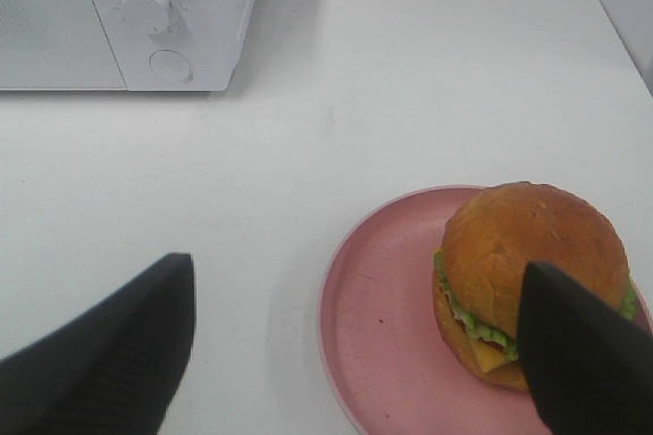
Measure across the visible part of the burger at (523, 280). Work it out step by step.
Real span ~ 11.8 cm
Endpoints: (438, 325), (616, 233)
Apparent span = sqrt((616 - 438)**2 + (325 - 233)**2) = 200 px
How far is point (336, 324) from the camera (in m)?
0.38
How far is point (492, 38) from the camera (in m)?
0.60
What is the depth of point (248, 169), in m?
0.47
